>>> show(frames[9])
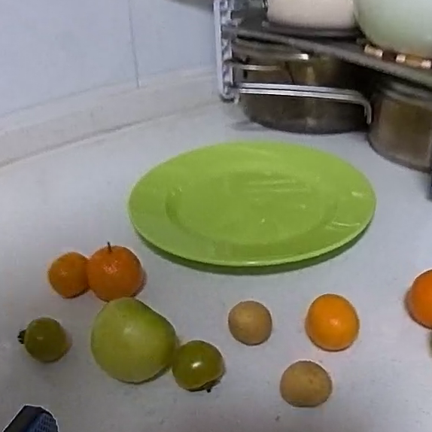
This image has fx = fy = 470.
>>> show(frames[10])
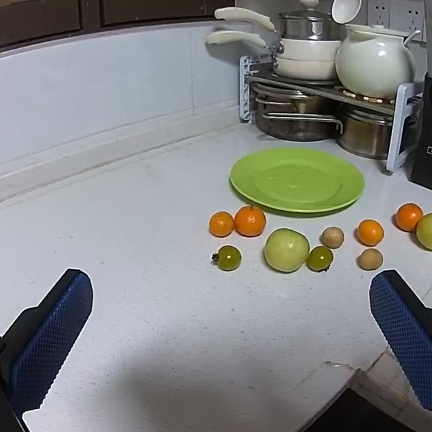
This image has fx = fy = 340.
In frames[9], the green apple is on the left.
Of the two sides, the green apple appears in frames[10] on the right.
